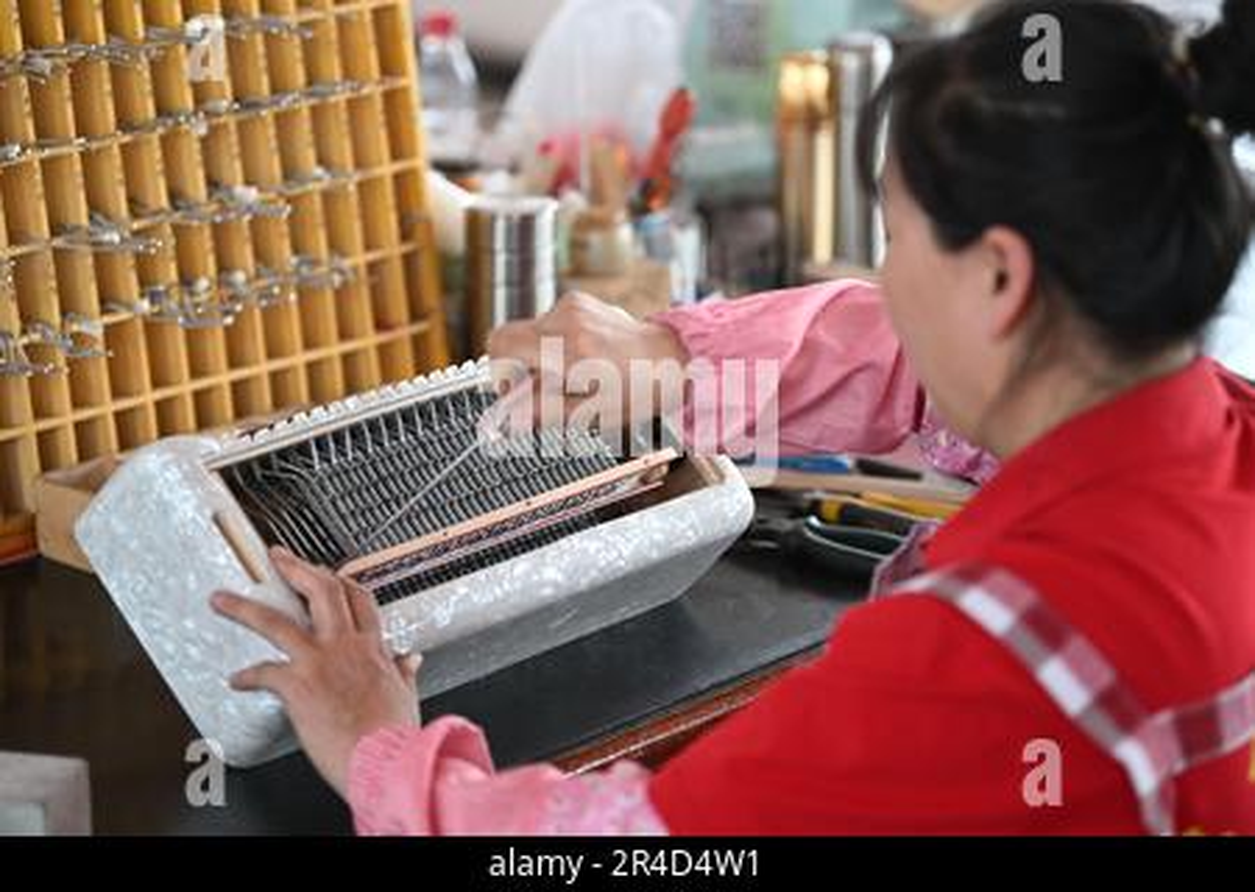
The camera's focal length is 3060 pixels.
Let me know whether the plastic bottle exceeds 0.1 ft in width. yes
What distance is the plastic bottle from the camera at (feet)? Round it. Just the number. 10
